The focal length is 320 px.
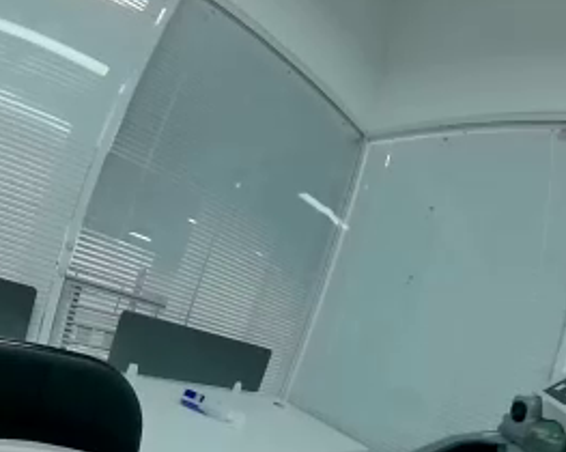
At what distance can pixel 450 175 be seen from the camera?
1.609 metres

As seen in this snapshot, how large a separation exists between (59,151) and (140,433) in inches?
37.16

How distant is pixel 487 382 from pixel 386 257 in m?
0.744

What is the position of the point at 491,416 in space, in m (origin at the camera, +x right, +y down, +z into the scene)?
(0.811, 0.621, 0.989)

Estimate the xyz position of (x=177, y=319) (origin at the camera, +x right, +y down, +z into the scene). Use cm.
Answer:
(-41.9, 35.9, 121.2)

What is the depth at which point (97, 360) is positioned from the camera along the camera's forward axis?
1.596 ft

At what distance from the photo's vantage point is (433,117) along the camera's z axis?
1.825m

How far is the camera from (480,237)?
1.373 metres

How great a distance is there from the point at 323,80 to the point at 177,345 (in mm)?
1567

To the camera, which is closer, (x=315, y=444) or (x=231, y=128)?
(x=315, y=444)

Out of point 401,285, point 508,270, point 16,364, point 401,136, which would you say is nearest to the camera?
point 16,364

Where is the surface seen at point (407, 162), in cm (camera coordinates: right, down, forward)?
(65.9, -35.6, 181.7)

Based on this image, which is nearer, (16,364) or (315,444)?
(16,364)

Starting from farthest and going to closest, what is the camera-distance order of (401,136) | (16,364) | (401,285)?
(401,136) > (401,285) > (16,364)

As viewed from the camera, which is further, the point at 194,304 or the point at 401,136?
the point at 401,136

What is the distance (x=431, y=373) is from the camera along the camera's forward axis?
1.216 metres

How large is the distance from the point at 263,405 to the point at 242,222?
83.9 cm

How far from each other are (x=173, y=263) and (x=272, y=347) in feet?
2.299

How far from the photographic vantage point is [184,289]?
1.246 metres

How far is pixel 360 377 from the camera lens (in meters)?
1.405

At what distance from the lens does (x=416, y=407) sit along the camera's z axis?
3.858 feet

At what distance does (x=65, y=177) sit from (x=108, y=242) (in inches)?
10.46

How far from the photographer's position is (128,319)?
1047mm
